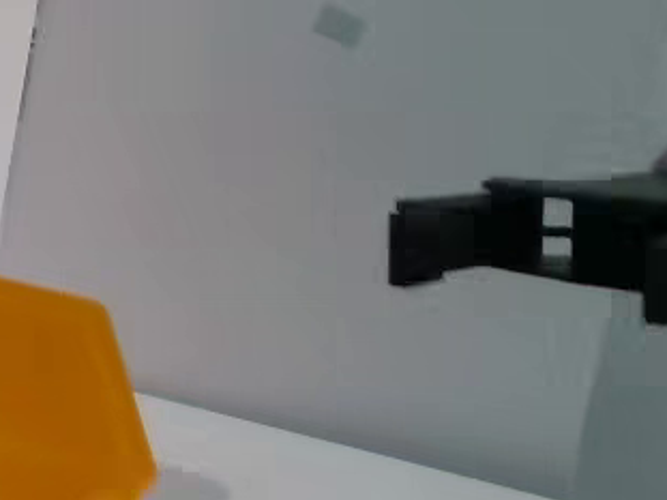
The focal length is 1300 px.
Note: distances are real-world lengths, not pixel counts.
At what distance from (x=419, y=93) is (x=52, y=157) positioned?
0.797 feet

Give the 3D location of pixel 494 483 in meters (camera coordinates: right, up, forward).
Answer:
(0.101, -0.148, 0.831)

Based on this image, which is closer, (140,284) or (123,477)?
(123,477)

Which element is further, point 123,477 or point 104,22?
point 104,22

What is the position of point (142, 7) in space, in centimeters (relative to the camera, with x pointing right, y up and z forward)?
(-12.3, 15.6, 83.6)

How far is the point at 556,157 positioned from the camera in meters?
0.812

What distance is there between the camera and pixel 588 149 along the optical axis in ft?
2.658

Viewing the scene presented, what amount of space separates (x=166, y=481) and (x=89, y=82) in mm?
291

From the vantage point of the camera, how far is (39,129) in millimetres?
852

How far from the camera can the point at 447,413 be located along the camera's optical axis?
83.2 centimetres

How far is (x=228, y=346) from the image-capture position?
2.765 ft

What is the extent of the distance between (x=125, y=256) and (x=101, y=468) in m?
0.365

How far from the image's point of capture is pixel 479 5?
808 millimetres

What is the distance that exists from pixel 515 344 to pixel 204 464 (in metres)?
0.220

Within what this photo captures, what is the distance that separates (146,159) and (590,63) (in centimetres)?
28.7

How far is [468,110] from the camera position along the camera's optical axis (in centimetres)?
81.4

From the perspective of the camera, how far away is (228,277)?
839 mm

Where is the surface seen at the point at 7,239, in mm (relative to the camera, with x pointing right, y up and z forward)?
(-215, 7, 861)

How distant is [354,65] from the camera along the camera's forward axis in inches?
32.26

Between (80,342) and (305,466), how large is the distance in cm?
28.6
